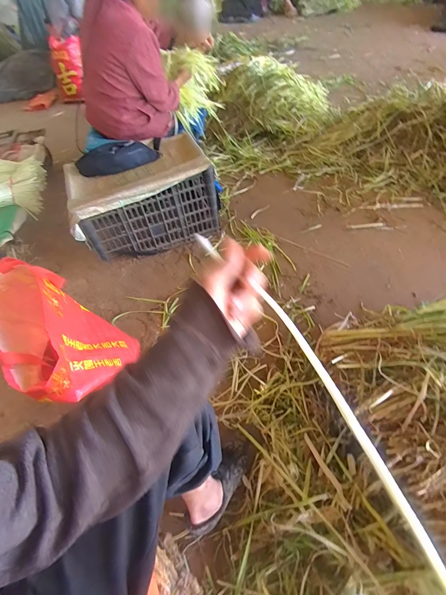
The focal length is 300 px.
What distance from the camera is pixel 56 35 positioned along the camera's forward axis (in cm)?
188.3

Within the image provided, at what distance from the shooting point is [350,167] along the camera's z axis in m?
1.448

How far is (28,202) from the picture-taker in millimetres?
1198

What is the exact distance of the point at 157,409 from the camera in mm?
293

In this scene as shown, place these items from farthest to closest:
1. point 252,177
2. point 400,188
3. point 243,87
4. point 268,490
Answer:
1. point 243,87
2. point 252,177
3. point 400,188
4. point 268,490

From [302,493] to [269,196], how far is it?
3.913 ft

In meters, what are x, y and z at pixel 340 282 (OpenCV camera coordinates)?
(0.407, -0.052, 1.041)

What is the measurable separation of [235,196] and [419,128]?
89.4 cm

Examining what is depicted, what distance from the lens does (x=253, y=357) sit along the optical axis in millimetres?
894

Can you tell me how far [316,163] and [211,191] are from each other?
697 millimetres

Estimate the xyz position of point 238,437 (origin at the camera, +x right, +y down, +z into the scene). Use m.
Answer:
(0.037, 0.335, 0.721)

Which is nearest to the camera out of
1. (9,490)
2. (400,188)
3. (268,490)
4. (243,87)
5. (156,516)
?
(9,490)

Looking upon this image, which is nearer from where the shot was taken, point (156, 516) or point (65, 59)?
point (156, 516)

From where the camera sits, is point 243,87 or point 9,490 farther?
point 243,87

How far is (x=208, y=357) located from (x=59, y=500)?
0.195 meters

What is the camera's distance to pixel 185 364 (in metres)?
0.285

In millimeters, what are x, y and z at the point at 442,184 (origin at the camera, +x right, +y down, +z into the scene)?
(953, -489, 1301)

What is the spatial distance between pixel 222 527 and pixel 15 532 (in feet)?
1.741

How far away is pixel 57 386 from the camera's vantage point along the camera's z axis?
1.874 feet

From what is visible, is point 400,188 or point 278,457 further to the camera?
point 400,188

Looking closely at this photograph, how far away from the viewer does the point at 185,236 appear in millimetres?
1208

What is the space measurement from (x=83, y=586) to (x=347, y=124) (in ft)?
6.367

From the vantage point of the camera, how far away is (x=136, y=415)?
29.4cm
